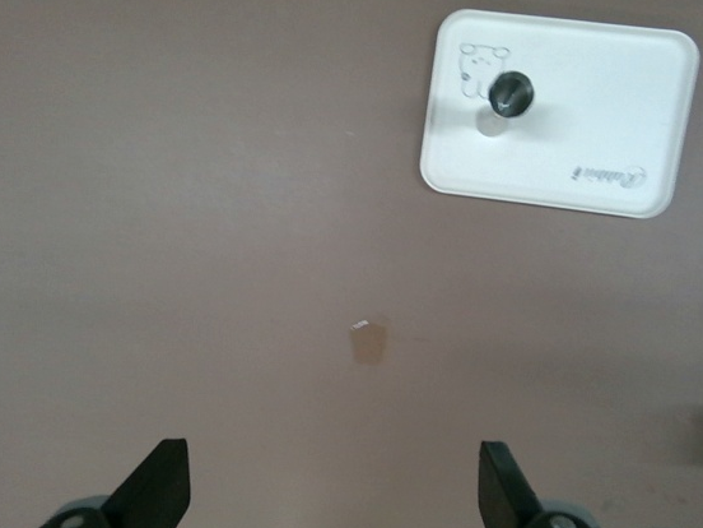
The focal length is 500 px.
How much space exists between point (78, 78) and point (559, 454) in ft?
2.68

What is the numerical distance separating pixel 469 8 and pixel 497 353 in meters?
0.44

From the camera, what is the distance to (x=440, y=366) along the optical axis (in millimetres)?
649

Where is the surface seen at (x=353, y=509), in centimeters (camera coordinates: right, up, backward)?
(0.3, -34.3, -67.4)

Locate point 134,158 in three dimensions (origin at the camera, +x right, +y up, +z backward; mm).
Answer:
(-292, 141, -676)

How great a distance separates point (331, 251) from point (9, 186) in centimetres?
46.0

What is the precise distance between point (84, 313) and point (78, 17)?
0.40 metres

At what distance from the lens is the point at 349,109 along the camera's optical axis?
64.1 centimetres

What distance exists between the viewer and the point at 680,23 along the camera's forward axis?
0.59m

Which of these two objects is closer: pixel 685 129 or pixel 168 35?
pixel 685 129

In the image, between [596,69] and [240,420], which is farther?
[240,420]

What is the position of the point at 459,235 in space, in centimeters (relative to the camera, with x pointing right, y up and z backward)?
(13.9, 3.6, -63.6)

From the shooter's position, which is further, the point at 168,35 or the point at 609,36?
the point at 168,35

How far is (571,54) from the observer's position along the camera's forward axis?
605mm

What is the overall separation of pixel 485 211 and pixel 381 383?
265mm

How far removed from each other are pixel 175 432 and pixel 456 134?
56.0 cm

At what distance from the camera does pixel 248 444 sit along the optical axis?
0.69 m

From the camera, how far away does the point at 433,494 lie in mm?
661

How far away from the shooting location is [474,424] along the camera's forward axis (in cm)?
64.9

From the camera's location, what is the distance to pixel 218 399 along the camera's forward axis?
685 millimetres

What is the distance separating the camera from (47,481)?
72.1 centimetres
